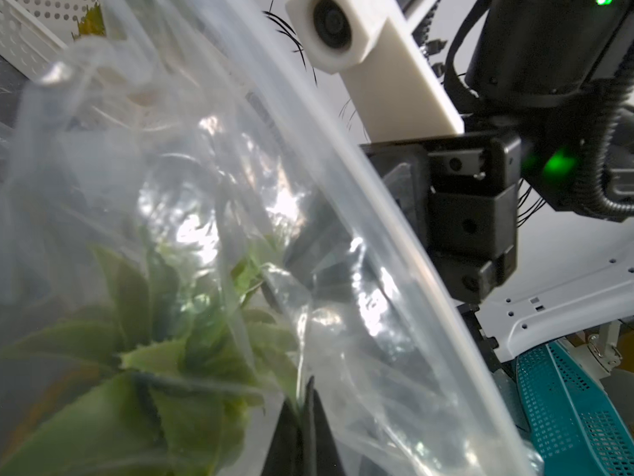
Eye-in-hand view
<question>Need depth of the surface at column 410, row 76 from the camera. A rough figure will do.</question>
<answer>12cm</answer>
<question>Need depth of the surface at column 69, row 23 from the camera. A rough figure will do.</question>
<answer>43cm</answer>
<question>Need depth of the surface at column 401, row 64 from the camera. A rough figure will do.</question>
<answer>12cm</answer>
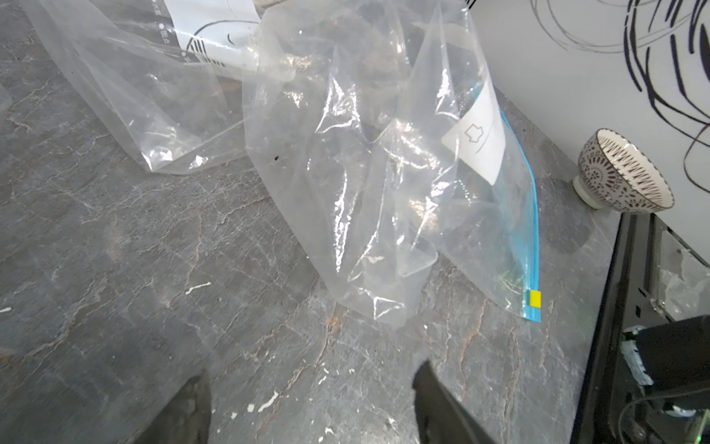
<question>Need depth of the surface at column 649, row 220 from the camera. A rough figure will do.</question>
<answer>55cm</answer>
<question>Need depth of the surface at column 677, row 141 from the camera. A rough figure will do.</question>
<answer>52cm</answer>
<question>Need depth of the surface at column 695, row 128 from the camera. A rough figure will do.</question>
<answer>50cm</answer>
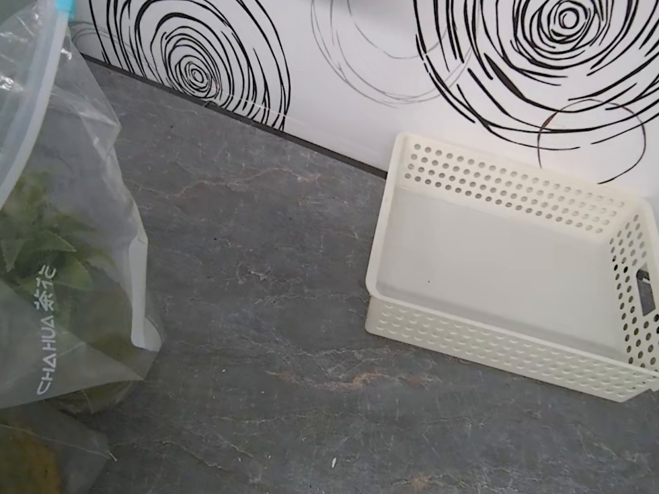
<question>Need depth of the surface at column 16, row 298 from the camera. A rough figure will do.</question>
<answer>26cm</answer>
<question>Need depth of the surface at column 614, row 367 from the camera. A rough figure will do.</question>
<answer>44cm</answer>
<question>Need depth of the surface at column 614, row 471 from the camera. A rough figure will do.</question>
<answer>45cm</answer>
